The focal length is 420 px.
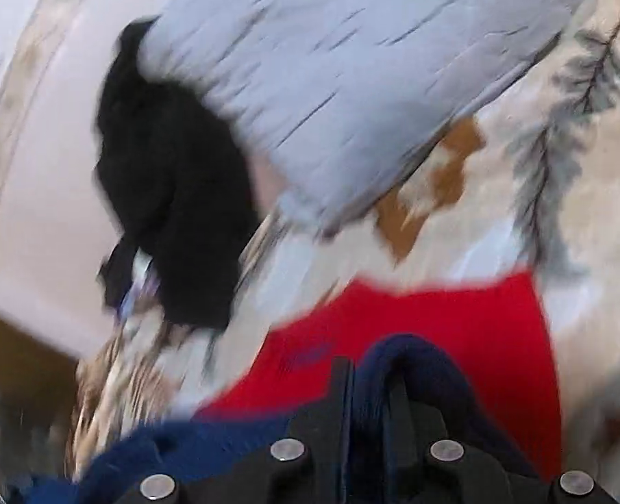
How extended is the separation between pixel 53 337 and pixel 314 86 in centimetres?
129.9

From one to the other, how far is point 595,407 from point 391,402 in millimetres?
137

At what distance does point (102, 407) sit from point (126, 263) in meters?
0.330

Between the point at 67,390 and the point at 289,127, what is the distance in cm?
125.8

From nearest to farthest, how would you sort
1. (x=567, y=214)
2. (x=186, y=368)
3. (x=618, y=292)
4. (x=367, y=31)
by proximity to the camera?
(x=618, y=292), (x=567, y=214), (x=367, y=31), (x=186, y=368)

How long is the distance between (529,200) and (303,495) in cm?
23.9

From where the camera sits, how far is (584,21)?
229 millimetres

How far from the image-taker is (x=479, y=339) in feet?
0.690

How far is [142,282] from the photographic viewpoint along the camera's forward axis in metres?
0.741

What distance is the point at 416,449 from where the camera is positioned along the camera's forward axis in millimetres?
75

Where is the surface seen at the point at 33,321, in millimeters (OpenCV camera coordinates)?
(-932, 225, 1178)

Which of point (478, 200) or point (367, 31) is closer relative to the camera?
point (478, 200)

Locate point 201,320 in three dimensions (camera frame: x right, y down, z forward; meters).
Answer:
(-0.143, 0.089, 0.535)

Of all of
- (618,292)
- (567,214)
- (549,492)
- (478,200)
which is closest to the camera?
(549,492)

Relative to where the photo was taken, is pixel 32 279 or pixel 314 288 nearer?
pixel 314 288

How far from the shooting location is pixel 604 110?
0.211m

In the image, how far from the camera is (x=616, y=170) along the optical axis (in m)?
0.197

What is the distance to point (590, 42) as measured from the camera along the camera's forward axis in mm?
223

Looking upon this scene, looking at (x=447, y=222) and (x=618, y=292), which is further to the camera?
(x=447, y=222)

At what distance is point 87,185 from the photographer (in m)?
0.916

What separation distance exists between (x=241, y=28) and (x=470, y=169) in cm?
25.8

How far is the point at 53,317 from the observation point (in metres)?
1.235

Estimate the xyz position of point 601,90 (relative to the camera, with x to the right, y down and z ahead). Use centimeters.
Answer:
(19.3, -11.2, 21.9)
